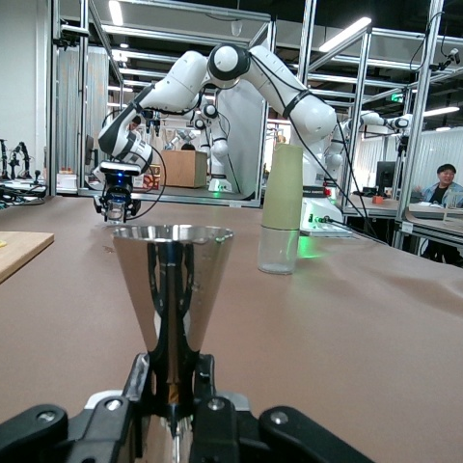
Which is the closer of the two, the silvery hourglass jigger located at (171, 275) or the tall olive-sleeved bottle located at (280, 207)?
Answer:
The silvery hourglass jigger.
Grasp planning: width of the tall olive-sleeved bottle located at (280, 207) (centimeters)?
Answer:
Approximately 6.6 cm.
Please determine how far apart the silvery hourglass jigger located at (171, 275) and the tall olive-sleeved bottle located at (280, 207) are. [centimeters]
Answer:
Approximately 57.7 cm.
